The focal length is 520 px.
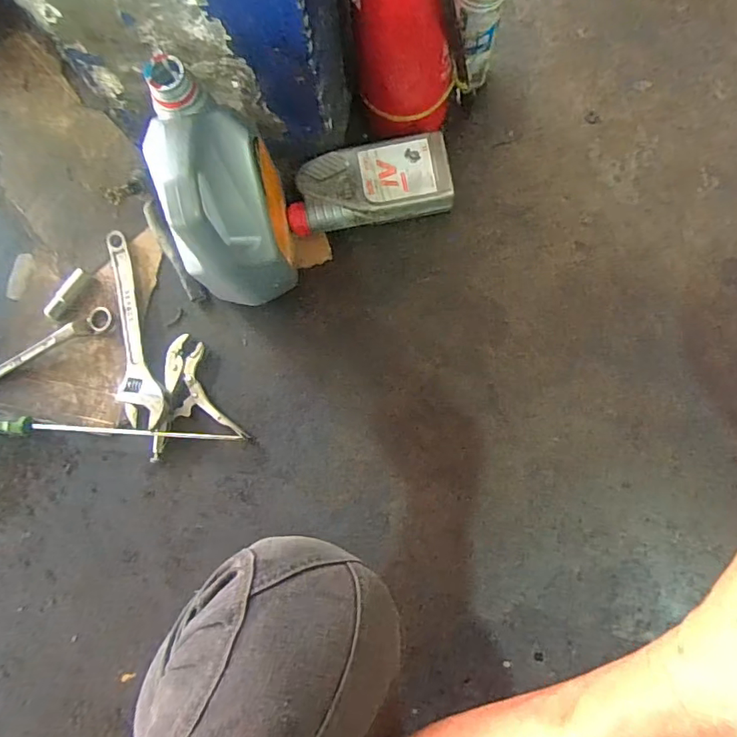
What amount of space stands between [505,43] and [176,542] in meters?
0.88

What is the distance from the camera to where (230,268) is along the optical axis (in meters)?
0.59

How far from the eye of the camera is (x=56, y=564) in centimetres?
75.6

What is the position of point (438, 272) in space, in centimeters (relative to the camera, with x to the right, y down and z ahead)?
(10.1, -13.7, 74.3)

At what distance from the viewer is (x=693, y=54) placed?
0.79m

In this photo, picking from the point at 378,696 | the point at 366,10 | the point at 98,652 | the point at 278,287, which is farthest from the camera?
the point at 98,652

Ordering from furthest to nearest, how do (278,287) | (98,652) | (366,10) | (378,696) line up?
(98,652), (278,287), (366,10), (378,696)

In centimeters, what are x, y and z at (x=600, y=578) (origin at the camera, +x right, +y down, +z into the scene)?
(30.8, 27.8, 68.6)

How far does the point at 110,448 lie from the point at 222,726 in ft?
1.77

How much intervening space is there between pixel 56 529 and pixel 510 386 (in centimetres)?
65.6

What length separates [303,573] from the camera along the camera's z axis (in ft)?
1.08

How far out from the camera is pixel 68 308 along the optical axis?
29.41 inches

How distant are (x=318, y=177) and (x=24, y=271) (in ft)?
1.42

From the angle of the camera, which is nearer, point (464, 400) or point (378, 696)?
point (378, 696)

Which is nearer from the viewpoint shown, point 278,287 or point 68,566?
point 278,287

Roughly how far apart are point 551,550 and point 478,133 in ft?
1.99

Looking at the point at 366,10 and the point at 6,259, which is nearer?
the point at 366,10

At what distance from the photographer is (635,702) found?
0.23m

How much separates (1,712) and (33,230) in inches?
26.02

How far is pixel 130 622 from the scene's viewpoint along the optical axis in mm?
735

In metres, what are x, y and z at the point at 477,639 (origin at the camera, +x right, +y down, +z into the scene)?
(0.144, 0.356, 0.689)

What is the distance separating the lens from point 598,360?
724mm

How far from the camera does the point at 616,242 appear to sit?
743mm
